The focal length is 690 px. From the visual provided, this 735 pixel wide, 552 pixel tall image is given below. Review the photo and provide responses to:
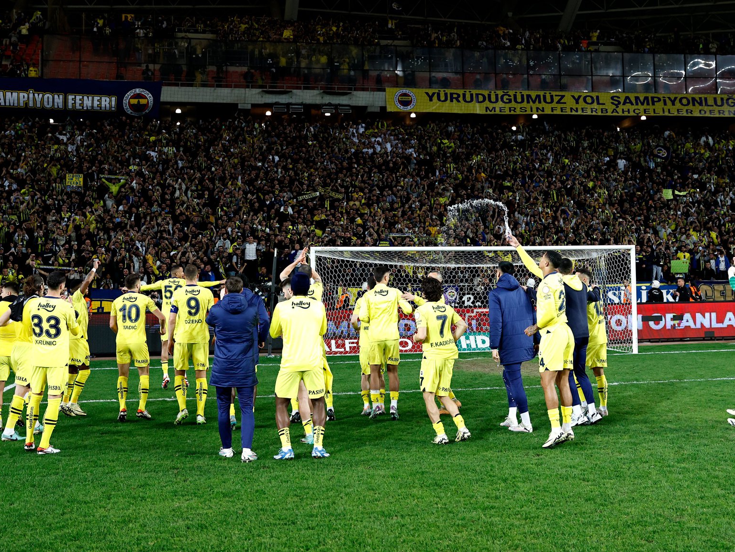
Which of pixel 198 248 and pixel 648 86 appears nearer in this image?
pixel 198 248

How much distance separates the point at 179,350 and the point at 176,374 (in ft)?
1.29

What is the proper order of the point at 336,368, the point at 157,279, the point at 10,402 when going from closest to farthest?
the point at 10,402
the point at 336,368
the point at 157,279

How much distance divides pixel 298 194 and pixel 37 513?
25200mm

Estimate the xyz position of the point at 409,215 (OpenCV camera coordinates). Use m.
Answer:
(1.82, -2.57, 29.66)

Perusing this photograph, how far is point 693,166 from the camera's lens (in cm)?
3741

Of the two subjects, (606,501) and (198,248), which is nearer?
(606,501)

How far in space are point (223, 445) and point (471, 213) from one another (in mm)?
24432

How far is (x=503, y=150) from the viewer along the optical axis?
36234mm

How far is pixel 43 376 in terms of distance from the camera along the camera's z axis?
9234mm

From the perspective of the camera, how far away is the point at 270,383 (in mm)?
15161

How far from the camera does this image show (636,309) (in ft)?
67.1

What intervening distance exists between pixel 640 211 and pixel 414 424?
26451mm

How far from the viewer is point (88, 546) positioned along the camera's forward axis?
572 cm

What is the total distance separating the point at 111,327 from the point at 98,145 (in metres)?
23.3

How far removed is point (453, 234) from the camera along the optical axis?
97.0ft

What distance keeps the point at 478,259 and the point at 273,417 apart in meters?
11.9

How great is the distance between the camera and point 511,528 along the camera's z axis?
593 cm

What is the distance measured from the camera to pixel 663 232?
3172 cm

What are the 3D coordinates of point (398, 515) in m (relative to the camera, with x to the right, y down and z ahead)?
(0.29, 2.18, 6.32)

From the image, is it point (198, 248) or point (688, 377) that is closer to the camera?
point (688, 377)

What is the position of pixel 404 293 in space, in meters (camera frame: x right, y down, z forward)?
(0.55, 0.27, 10.46)

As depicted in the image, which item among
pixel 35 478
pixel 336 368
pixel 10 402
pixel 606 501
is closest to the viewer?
pixel 606 501
